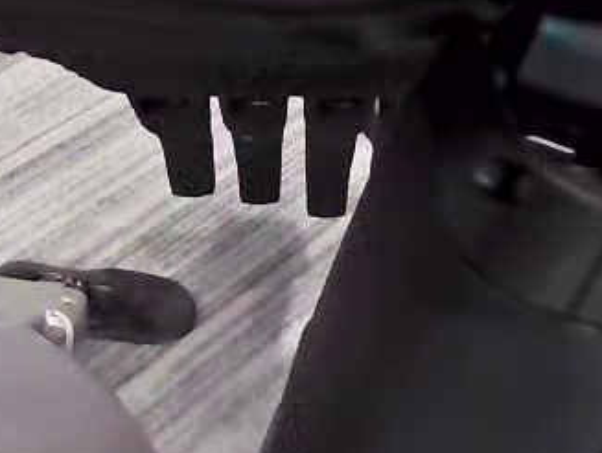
Operator: How far do you reckon the point at <15, 126> is from the point at <19, 179>? (Unit: m) Return JSON.
Robot: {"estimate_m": 0.056}
Operator: Estimate the real-world distance between the point at <440, 358> and the point at <208, 78>. (Unit: m) Return JSON.
Robot: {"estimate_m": 0.043}
Operator: Which is at less depth: the point at <15, 126> or the point at <267, 83>? Return JSON.
Robot: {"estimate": "point at <267, 83>"}
Operator: From this vantage point, how far off is the point at <232, 360>? (Unit: m) Return JSON.
Robot: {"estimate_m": 0.638}
